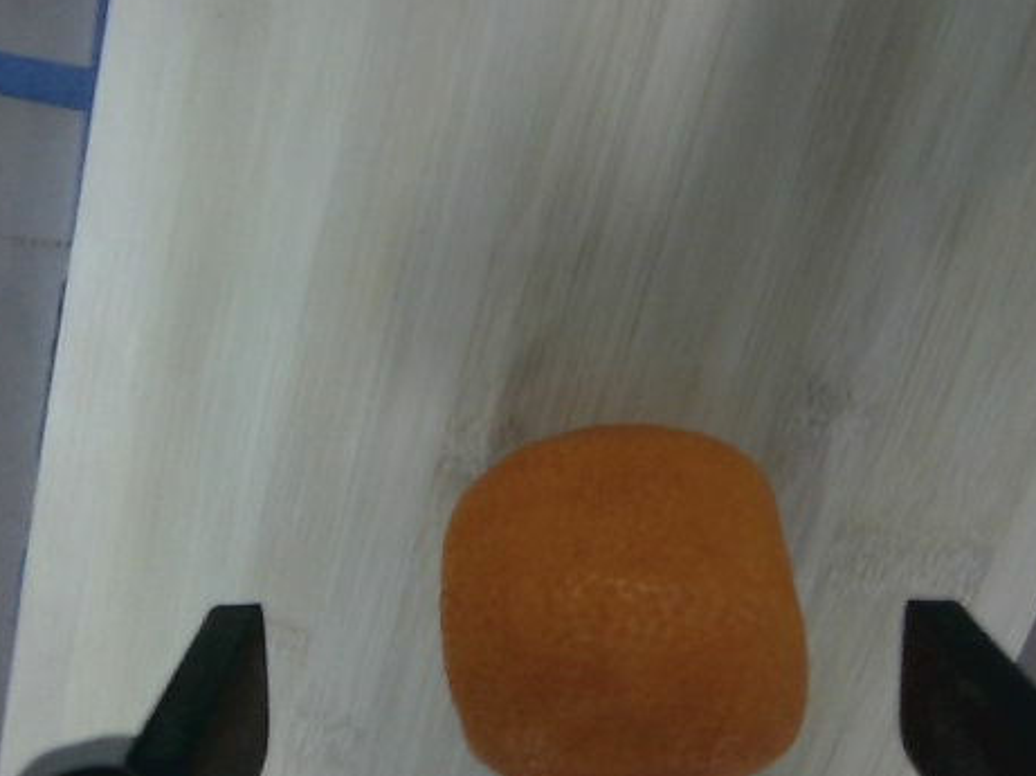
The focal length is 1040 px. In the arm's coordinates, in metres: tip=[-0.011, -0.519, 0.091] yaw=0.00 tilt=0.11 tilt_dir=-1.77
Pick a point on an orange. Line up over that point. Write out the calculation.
Orange: at (623, 601)
Going straight down, the gripper lands at: (566, 535)
Error right in the image ≈ 0.009 m
Error up in the image ≈ -0.007 m
Image right, in the arm's axes = (cos(yaw), sin(yaw)) = (cos(0.00), sin(0.00)) = (1.000, 0.000)
Image up, in the arm's axes = (-sin(yaw), cos(yaw)) = (0.000, 1.000)
Move = error right * image right + error up * image up = 0.009 * (1.000, 0.000) + (-0.007) * (0.000, 1.000) = (0.009, -0.007) m
Target = tip + move = (-0.011, -0.519) + (0.009, -0.007) = (-0.002, -0.526) m
Length of the move = sqrt(0.009^2 + (-0.007)^2) = 0.011 m
Lined up to begin with (within 0.02 m)? 0.011 < 0.02, so yes
